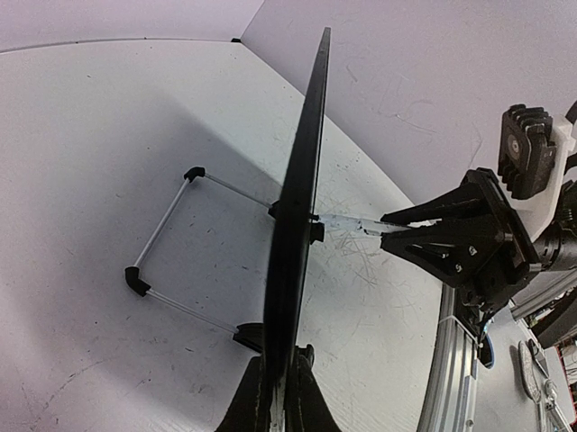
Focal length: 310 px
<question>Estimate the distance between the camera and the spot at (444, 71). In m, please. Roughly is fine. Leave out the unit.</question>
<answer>0.55</answer>
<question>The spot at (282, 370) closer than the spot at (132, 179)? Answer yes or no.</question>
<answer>Yes.</answer>
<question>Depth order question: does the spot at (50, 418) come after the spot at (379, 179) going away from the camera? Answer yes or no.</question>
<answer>No.</answer>
